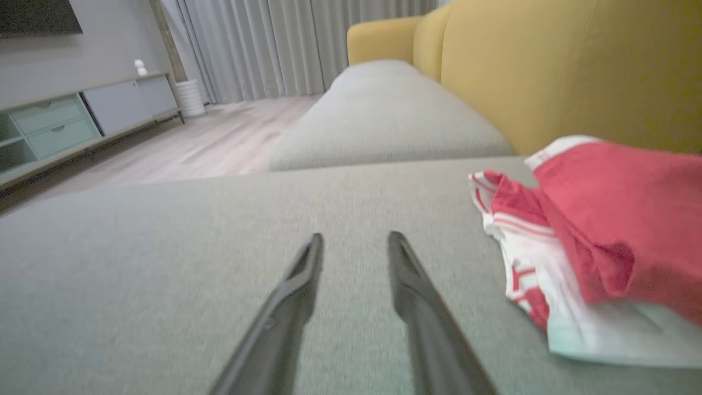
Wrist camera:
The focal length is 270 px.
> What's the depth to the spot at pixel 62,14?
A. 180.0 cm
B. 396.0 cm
A
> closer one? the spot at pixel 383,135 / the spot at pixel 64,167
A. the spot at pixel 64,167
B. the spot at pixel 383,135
B
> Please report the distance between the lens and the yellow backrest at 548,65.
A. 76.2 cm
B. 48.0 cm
B
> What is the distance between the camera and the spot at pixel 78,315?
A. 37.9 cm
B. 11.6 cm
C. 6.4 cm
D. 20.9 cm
D
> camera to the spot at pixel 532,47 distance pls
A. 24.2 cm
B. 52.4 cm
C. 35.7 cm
B
